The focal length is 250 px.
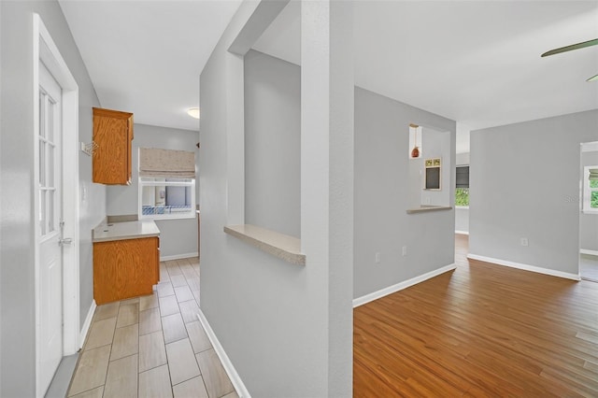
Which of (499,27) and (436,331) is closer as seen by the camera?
(499,27)

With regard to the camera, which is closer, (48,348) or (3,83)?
(3,83)

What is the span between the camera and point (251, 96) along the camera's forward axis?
2146 mm

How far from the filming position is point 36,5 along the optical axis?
1253 millimetres

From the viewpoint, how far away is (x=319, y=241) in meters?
0.94

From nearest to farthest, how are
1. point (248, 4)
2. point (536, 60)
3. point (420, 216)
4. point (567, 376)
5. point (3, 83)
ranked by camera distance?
point (3, 83), point (248, 4), point (567, 376), point (536, 60), point (420, 216)

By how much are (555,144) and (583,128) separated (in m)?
0.35

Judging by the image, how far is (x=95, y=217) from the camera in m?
3.14

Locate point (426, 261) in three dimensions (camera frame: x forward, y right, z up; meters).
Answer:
(3.78, 1.94, -0.94)

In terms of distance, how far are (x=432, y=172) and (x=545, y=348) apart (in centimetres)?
412

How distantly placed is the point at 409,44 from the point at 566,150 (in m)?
3.77

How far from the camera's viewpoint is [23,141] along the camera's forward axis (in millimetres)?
1103

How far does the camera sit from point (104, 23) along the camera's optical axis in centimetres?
185

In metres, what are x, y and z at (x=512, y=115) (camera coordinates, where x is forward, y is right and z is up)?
(4.00, 3.44, 1.35)

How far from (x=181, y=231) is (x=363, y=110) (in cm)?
407

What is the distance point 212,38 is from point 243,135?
891 millimetres

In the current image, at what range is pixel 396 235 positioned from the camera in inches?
132

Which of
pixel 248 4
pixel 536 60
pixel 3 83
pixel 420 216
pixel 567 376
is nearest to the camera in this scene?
pixel 3 83

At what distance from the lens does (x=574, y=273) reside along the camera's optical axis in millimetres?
3863

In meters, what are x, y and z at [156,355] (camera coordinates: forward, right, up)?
(2.00, -1.15, -1.26)

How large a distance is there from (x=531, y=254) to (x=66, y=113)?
21.3 ft

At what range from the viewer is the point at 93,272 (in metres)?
2.86

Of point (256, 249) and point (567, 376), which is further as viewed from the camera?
point (567, 376)
